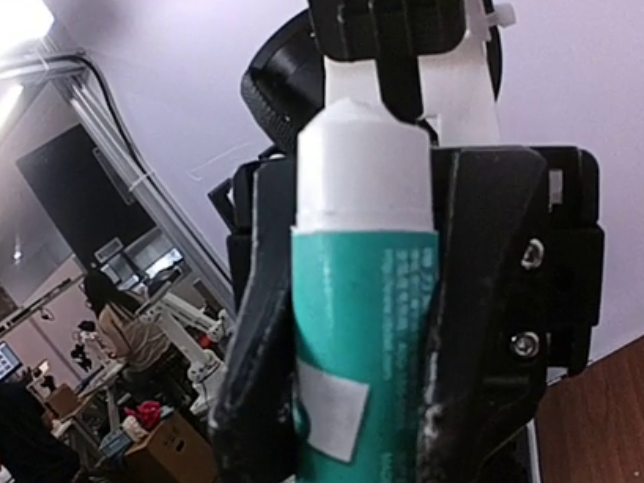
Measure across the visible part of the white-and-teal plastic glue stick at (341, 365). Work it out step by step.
True size ≈ 1.7 cm
Opposite edges: (298, 365), (418, 365)
Size in pixels = 418 − 298 = 120 px
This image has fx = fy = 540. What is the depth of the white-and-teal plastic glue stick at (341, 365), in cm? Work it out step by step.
Distance = focal length × true size ÷ size in pixels = 540 × 1.7 ÷ 120 = 7.7 cm
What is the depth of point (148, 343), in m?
3.35
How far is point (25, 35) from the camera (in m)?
0.55
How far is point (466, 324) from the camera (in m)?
0.07
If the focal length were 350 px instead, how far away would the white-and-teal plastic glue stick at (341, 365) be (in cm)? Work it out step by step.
Distance = focal length × true size ÷ size in pixels = 350 × 1.7 ÷ 120 = 5.0 cm
